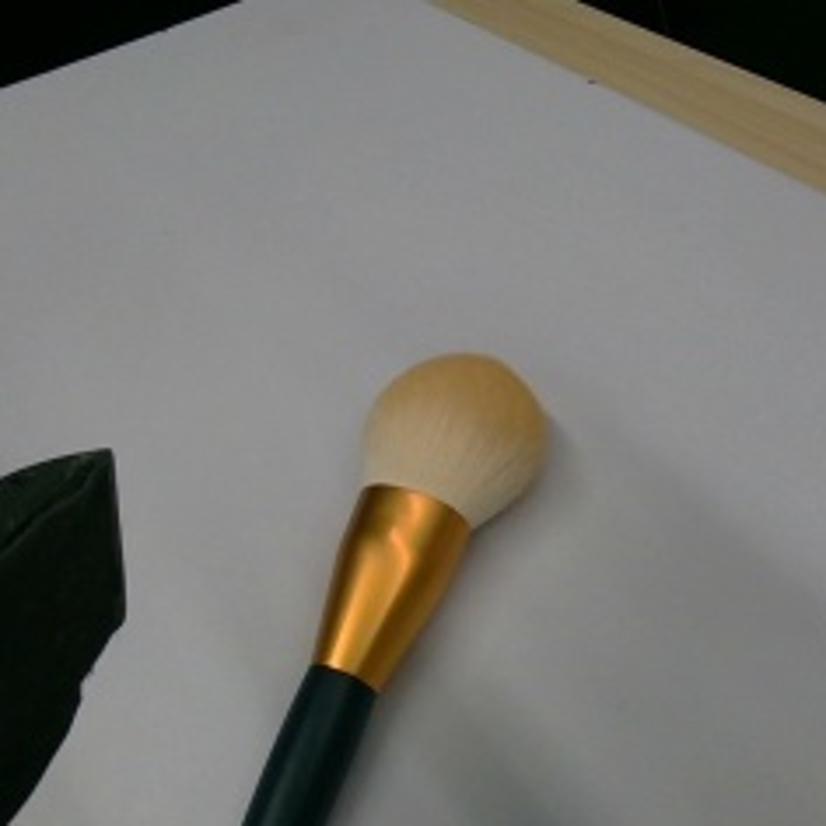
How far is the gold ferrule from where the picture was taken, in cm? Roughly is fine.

~18 centimetres

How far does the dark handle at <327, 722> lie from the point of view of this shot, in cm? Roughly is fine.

~16 centimetres

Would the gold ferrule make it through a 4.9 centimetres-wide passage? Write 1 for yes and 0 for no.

1

